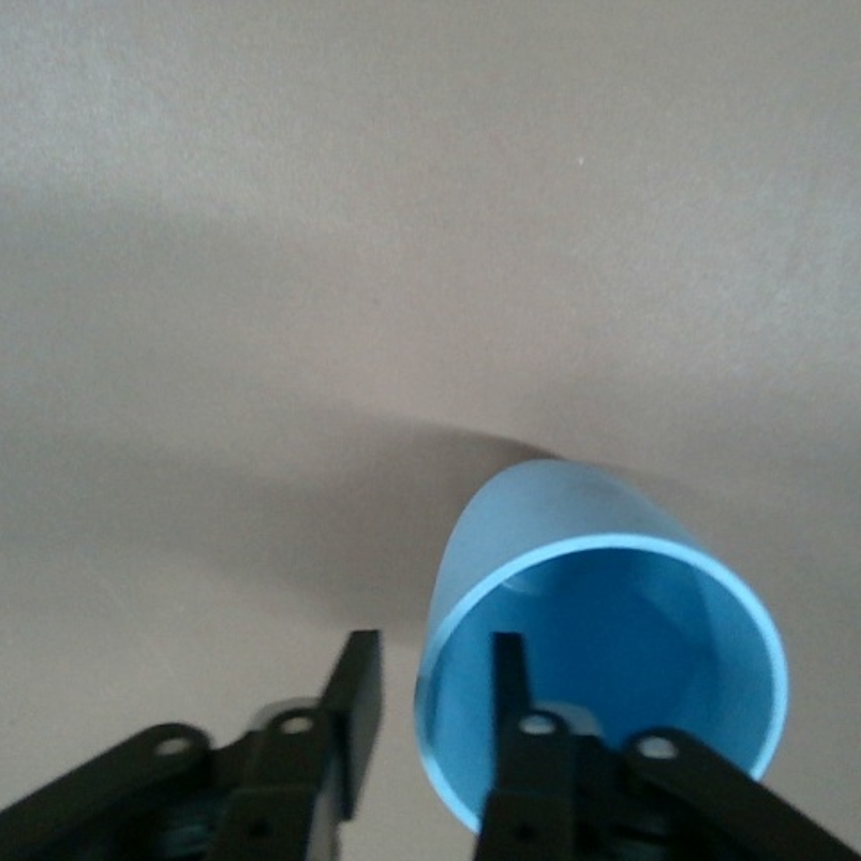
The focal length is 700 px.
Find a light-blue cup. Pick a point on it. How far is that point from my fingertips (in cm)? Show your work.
Where the fingertips would meet: at (433, 701), depth: about 16.4 cm
Light-blue cup: at (644, 635), depth: about 19.4 cm
Forward = object depth - fingertip depth = 19.4 - 16.4 = 3.0 cm
Right of the fingertips: about 5.7 cm
Down from the fingertips: about -0.7 cm
Distance = sqrt(forward^2 + right^2 + down^2) = sqrt(3.0^2 + 5.7^2 + (-0.7)^2) = 6.5 cm
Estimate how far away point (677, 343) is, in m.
0.222
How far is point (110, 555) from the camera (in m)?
0.236
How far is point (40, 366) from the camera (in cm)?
22.0
